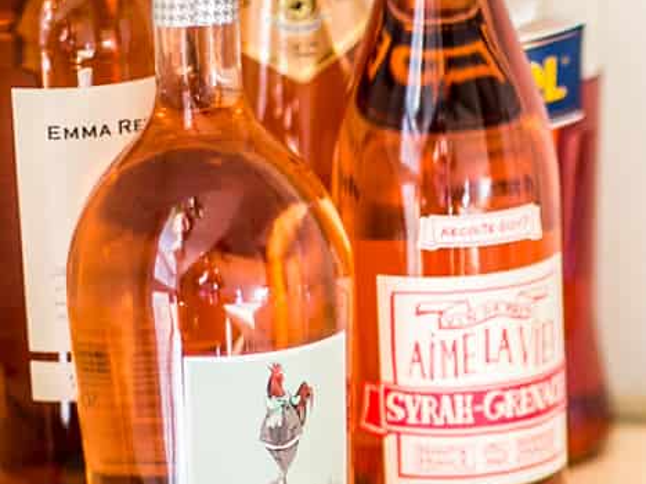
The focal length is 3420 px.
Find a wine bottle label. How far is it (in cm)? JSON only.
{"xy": [60, 198], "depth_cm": 116.7}
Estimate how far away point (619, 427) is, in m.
1.331
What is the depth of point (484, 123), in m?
1.174
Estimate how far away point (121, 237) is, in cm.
112.9
